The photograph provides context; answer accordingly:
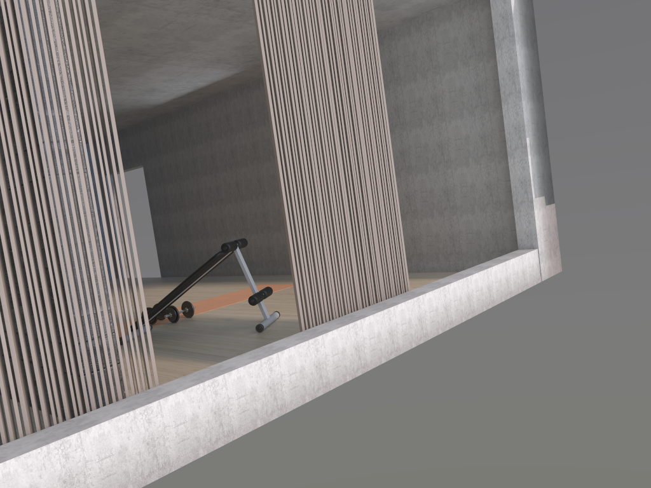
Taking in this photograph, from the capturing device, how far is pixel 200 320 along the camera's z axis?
213 inches

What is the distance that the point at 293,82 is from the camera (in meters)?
3.27

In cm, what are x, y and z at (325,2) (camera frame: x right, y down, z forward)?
(0, -151, 352)

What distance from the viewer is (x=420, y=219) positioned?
6.39 meters

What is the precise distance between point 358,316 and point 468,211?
3020mm

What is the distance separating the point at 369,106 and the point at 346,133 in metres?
0.33

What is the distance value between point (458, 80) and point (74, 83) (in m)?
4.37

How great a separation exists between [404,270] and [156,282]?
6.51m

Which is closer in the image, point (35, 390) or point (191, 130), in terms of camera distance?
point (35, 390)

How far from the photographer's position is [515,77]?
16.8ft

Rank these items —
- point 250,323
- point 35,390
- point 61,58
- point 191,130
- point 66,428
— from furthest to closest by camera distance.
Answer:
point 191,130 > point 250,323 > point 35,390 > point 61,58 > point 66,428

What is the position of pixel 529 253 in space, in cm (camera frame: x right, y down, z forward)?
(184, 8, 507)

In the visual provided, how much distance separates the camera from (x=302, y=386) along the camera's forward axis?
2.92 meters

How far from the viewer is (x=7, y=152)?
7.05 feet

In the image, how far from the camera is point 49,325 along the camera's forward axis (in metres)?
2.21

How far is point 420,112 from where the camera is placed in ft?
20.3

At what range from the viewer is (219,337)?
14.9 ft

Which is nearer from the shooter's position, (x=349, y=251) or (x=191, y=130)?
(x=349, y=251)

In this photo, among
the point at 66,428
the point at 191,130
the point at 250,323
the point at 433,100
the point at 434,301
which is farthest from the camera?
the point at 191,130

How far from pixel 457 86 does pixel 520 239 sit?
175cm

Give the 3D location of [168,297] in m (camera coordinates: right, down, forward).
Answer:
(-1.31, 0.45, 4.73)

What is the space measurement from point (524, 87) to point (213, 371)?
3989 millimetres

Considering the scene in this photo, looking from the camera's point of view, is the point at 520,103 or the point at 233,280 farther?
the point at 233,280
